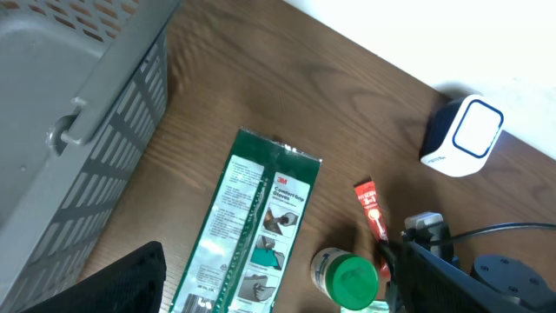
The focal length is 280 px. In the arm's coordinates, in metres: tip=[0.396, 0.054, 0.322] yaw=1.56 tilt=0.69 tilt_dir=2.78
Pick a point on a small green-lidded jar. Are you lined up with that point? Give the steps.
Small green-lidded jar: pixel (344, 275)
Spot straight below the gripper: (217, 221)
Gap right in the picture ≈ 0.157 m
Gap up in the picture ≈ -0.064 m
Picture right, in the arm's axes = (cos(yaw), sin(yaw)) = (cos(1.56), sin(1.56)) = (0.011, 1.000)
Picture up, in the arm's axes = (-sin(yaw), cos(yaw)) = (-1.000, 0.011)
Move = gap right × picture right + gap up × picture up = 0.157 × (0.011, 1.000) + (-0.064) × (-1.000, 0.011) = (0.066, 0.156) m
New position = tip + move = (0.396, 0.054) + (0.066, 0.156) = (0.462, 0.210) m
Distance to move = √(0.066² + 0.156²) = 0.169 m
Lined up (within 0.02 m)? 0.169 ≥ 0.02, so no
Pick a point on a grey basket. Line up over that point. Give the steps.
Grey basket: pixel (83, 90)
Spot straight below the gripper: (217, 221)
Gap right in the picture ≈ -0.085 m
Gap up in the picture ≈ 0.072 m
Picture right, in the arm's axes = (cos(yaw), sin(yaw)) = (cos(1.56), sin(1.56)) = (0.011, 1.000)
Picture up, in the arm's axes = (-sin(yaw), cos(yaw)) = (-1.000, 0.011)
Move = gap right × picture right + gap up × picture up = -0.085 × (0.011, 1.000) + 0.072 × (-1.000, 0.011) = (-0.073, -0.084) m
New position = tip + move = (0.396, 0.054) + (-0.073, -0.084) = (0.323, -0.030) m
Distance to move = √((-0.073)² + (-0.084)²) = 0.111 m
Lined up before moving (within 0.02 m)? 0.111 ≥ 0.02, so no
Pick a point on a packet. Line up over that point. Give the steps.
Packet: pixel (252, 224)
Spot straight below the gripper: (217, 221)
Gap right in the picture ≈ 0.049 m
Gap up in the picture ≈ -0.004 m
Picture right, in the arm's axes = (cos(yaw), sin(yaw)) = (cos(1.56), sin(1.56)) = (0.011, 1.000)
Picture up, in the arm's axes = (-sin(yaw), cos(yaw)) = (-1.000, 0.011)
Move = gap right × picture right + gap up × picture up = 0.049 × (0.011, 1.000) + (-0.004) × (-1.000, 0.011) = (0.005, 0.049) m
New position = tip + move = (0.396, 0.054) + (0.005, 0.049) = (0.401, 0.103) m
Distance to move = √(0.005² + 0.049²) = 0.049 m
Lined up before moving (within 0.02 m)? 0.049 ≥ 0.02, so no
